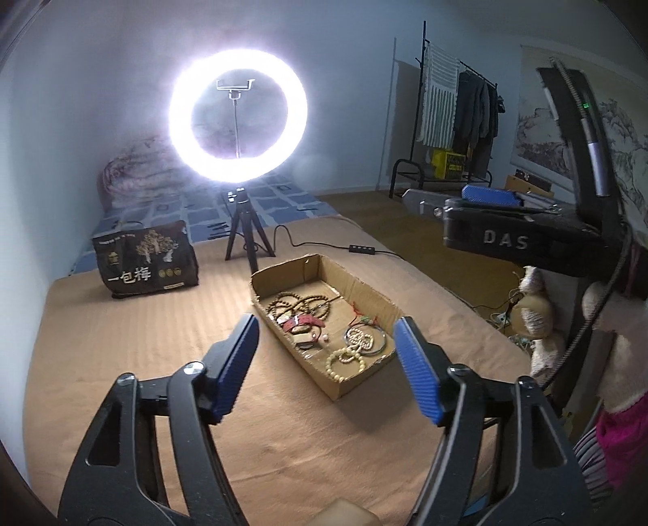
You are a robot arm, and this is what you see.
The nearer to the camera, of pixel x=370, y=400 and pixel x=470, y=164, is pixel x=370, y=400.
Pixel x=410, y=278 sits 0.569 m from the camera.
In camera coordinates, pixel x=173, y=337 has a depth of 0.362 m.
